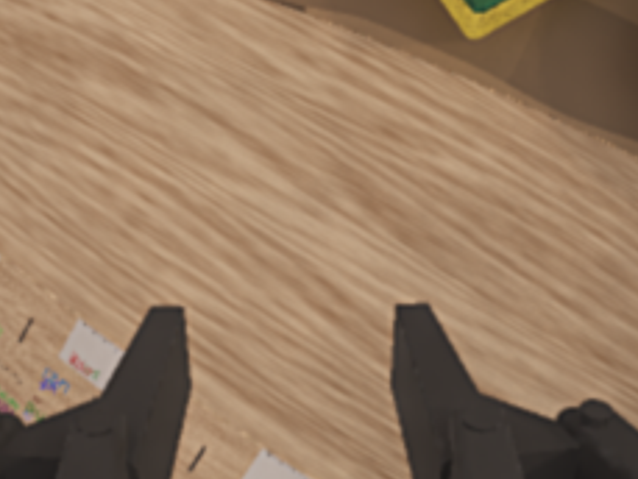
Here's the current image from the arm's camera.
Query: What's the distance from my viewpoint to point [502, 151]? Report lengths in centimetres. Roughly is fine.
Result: About 21 cm.
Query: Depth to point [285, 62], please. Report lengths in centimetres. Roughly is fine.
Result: About 22 cm.
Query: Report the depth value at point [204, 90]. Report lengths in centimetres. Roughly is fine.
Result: About 22 cm.
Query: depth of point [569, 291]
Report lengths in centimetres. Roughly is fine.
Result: About 20 cm.
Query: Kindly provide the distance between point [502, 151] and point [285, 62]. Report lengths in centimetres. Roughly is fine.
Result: About 8 cm.
